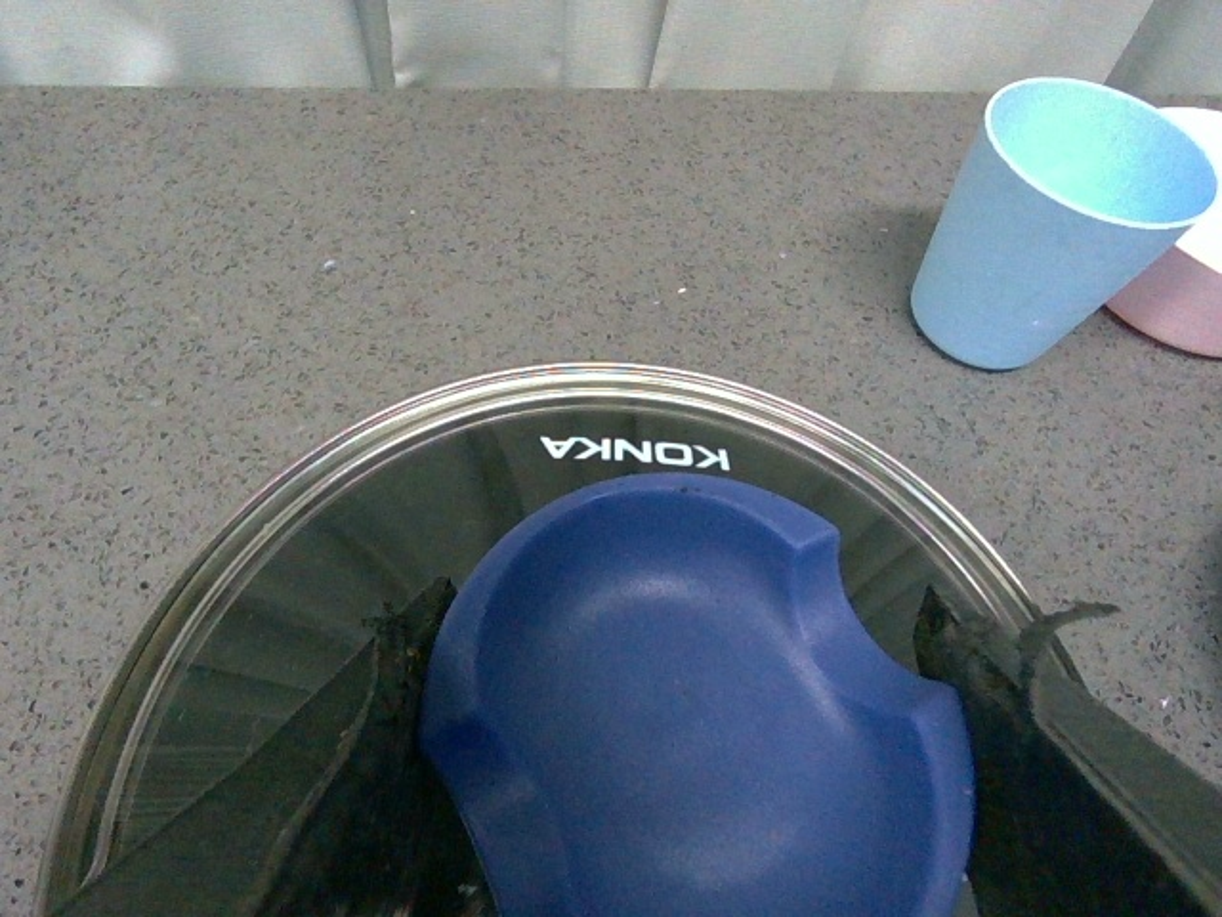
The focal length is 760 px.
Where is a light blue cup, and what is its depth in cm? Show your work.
Location: (1079, 182)
Edges: (970, 149), (1114, 292)
Size in pixels = √((1114 − 970)² + (292 − 149)²) = 203 px
Real size ≈ 6.7 cm
Distance = focal length × real size / size in pixels = 760 × 6.7 / 203 = 25.1 cm
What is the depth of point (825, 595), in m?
0.091
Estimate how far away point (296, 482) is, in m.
0.144
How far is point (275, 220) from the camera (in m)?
0.304
